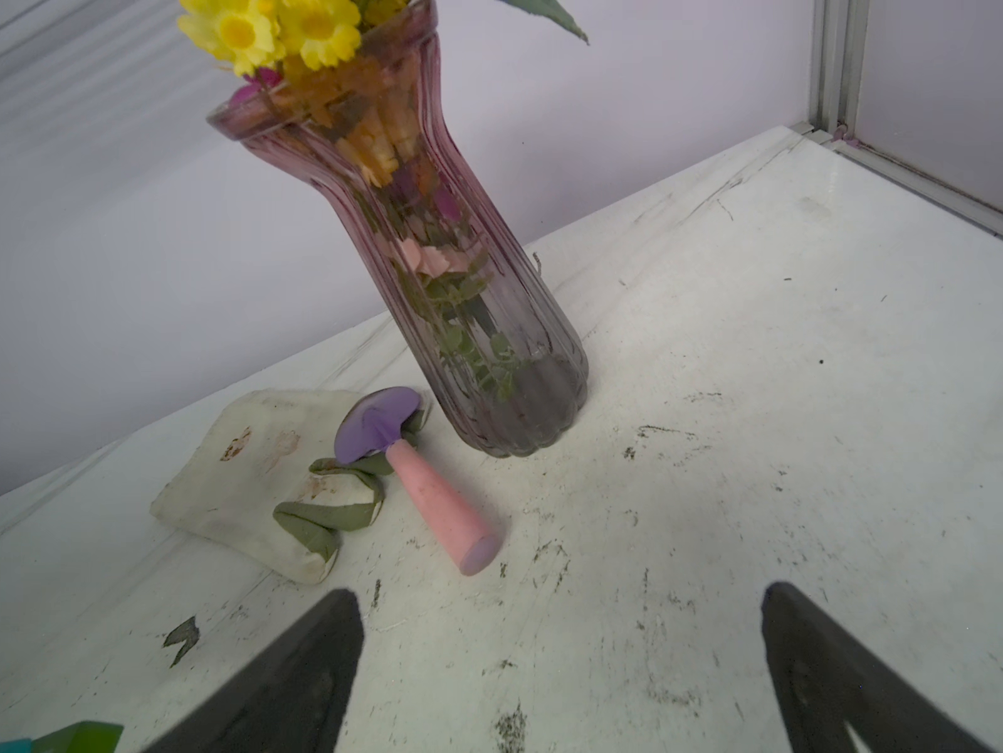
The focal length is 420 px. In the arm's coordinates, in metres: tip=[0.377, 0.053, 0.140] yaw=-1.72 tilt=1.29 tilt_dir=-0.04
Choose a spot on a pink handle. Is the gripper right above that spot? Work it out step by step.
Pink handle: pixel (468, 539)
Where the gripper would land: (661, 707)
Gap right in the picture: about -0.086 m
Gap up in the picture: about 0.070 m
Picture right, in the arm's axes = (cos(yaw), sin(yaw)) = (cos(-1.72), sin(-1.72)) = (-0.149, -0.989)
Picture up, in the arm's axes = (-sin(yaw), cos(yaw)) = (0.989, -0.149)
Move = gap right * picture right + gap up * picture up = -0.086 * (-0.149, -0.989) + 0.070 * (0.989, -0.149) = (0.082, 0.075) m
Goal = tip + move = (0.377, 0.053) + (0.082, 0.075) = (0.459, 0.128) m
Length of the move = sqrt(0.082^2 + 0.075^2) = 0.111 m
Lined up (within 0.02 m)? 0.111 >= 0.02, so no
